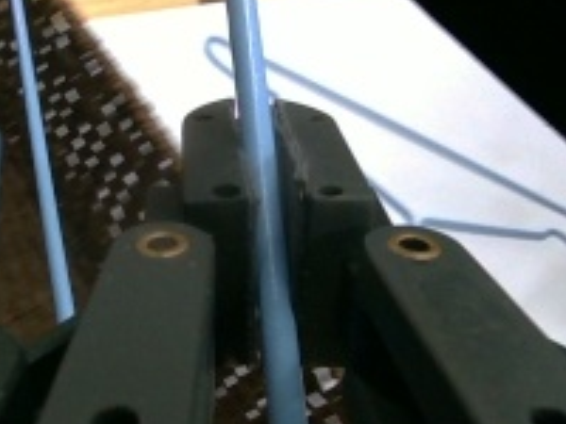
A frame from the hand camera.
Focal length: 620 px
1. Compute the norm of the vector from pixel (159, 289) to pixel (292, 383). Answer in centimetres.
Roughly 3.1 centimetres in a straight line.
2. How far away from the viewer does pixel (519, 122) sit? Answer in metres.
Maybe 0.653 metres.
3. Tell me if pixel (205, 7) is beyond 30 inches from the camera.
no
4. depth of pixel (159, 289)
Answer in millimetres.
70 millimetres or so.
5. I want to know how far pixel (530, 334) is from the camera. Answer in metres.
Roughly 0.067 metres from the viewpoint.
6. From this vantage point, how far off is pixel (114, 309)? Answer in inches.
It's roughly 2.6 inches from the lens.
